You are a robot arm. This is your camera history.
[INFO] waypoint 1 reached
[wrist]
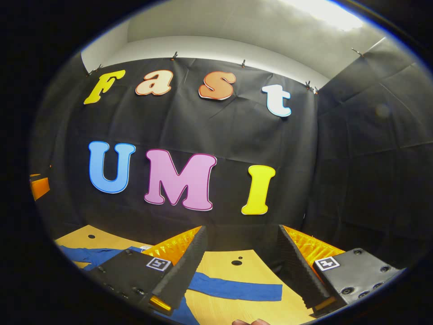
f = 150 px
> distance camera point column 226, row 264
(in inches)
The depth at point column 226, row 264 is 22.5 inches.
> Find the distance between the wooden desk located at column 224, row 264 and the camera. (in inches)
The distance from the camera to the wooden desk located at column 224, row 264 is 22.8 inches.
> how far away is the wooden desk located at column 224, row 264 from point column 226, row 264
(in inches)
From point column 226, row 264 to the wooden desk located at column 224, row 264 it is 0.4 inches.
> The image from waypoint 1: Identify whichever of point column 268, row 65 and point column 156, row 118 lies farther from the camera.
Of point column 268, row 65 and point column 156, row 118, the one with the larger depth is point column 268, row 65.
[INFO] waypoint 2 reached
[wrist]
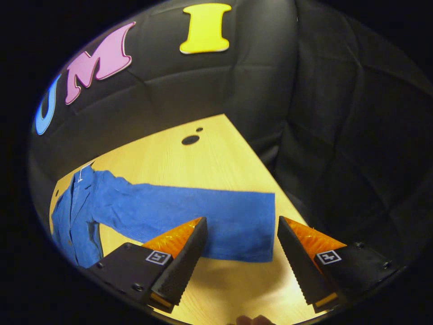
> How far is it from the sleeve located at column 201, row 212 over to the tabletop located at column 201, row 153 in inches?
As the crow flies, the sleeve located at column 201, row 212 to the tabletop located at column 201, row 153 is 7.6 inches.
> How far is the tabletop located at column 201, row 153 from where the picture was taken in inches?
The distance between the lens and the tabletop located at column 201, row 153 is 14.7 inches.
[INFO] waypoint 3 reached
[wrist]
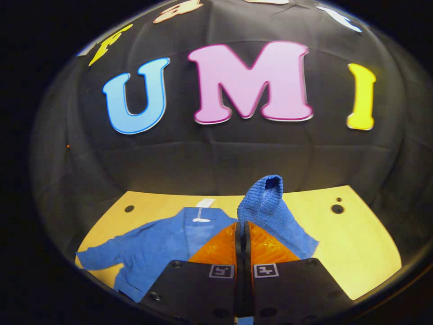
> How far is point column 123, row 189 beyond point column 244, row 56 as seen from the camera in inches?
The difference in camera distance, point column 123, row 189 minus point column 244, row 56, is 16.3 inches.
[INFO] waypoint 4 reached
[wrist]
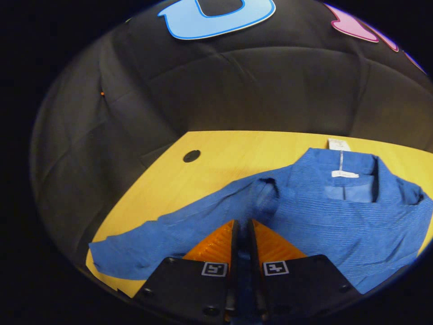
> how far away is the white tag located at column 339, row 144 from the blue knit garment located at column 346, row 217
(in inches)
The segment joining the blue knit garment located at column 346, row 217 and the white tag located at column 339, row 144 has a length of 9.1 inches.
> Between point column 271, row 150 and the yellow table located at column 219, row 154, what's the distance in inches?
Measured in 3D, the distance from point column 271, row 150 to the yellow table located at column 219, row 154 is 5.2 inches.
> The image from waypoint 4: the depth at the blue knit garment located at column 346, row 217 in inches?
By my estimate, the blue knit garment located at column 346, row 217 is 4.6 inches from the camera.
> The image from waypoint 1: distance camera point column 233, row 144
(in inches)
The depth at point column 233, row 144 is 29.1 inches.
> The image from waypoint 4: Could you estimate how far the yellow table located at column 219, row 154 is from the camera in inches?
The yellow table located at column 219, row 154 has a depth from the camera of 14.7 inches.
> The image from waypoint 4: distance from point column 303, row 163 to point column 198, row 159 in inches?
The estimated distance from point column 198, row 159 to point column 303, row 163 is 10.2 inches.
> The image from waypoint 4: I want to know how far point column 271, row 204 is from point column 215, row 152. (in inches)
distance from point column 271, row 204 to point column 215, row 152 is roughly 9.3 inches
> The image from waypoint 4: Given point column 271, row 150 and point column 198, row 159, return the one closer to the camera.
Out of point column 271, row 150 and point column 198, row 159, closest to the camera is point column 271, row 150.
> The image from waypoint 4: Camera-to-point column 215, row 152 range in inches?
The z-distance from the camera to point column 215, row 152 is 15.3 inches.
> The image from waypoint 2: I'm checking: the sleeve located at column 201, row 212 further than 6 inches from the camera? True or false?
True.
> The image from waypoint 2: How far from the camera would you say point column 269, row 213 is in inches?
Looking through the camera, point column 269, row 213 is about 7.6 inches away.
